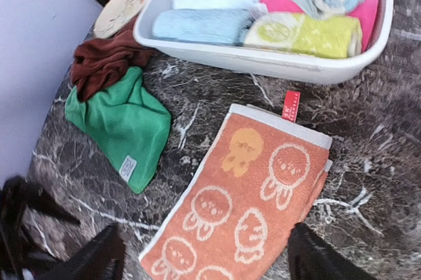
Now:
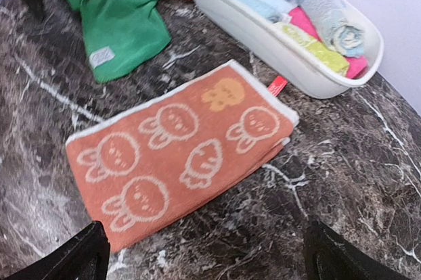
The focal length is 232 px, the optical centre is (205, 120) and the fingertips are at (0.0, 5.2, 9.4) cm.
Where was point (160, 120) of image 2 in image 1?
[196, 212]
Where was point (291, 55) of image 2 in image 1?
[285, 67]
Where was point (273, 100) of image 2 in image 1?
[293, 128]
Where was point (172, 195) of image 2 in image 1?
[235, 275]
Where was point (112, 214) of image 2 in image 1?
out of view
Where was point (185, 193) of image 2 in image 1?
[245, 270]
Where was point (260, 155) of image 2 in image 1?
[303, 202]
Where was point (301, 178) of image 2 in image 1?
[362, 194]
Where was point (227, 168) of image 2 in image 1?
[275, 231]
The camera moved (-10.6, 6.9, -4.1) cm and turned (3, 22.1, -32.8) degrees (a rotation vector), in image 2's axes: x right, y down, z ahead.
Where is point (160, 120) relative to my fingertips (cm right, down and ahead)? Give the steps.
Match in image 1: (196, 212)
Lens distortion: small
Corrected for the turn = (196, 212) rotated by (-3, -22.1, 32.8) degrees = (40, 189)
Parallax in x = 40 - 160 = -120 px
Pixels from centre = 40 - 205 = -165 px
Depth = (focal length × move right - pixels from centre × move ahead) / parallax = (232 × (-10.6) - (-165) × (-4.1)) / (-120) = (-2459.2 - 676.5) / (-120) = -3135.7 / (-120) = 26.1 cm
Right of the camera ≈ -5.2 cm
Down from the camera ≈ 0.1 cm
Offset = (right, down, depth) - fingertips = (-5.2, 0.1, 26.1) - (0.0, 5.2, 9.4) = (-5.2, -5.1, 16.7) cm
If I closed now, would that point be between the fingertips? no
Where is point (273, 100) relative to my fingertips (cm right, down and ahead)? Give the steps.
Match in image 1: (293, 128)
Lens distortion: small
Corrected for the turn = (293, 128) rotated by (-3, -22.1, 32.8) degrees = (184, 159)
Parallax in x = 184 - 273 = -89 px
Pixels from centre = 184 - 205 = -21 px
Depth = (focal length × move right - pixels from centre × move ahead) / parallax = (232 × (-10.6) - (-21) × (-4.1)) / (-89) = (-2459.2 - 86.1) / (-89) = -2545.3 / (-89) = 28.6 cm
Right of the camera ≈ 8.6 cm
Down from the camera ≈ -2.5 cm
Offset = (right, down, depth) - fingertips = (8.6, -2.5, 28.6) - (0.0, 5.2, 9.4) = (8.6, -7.7, 19.2) cm
If I closed now, would that point be between the fingertips? no
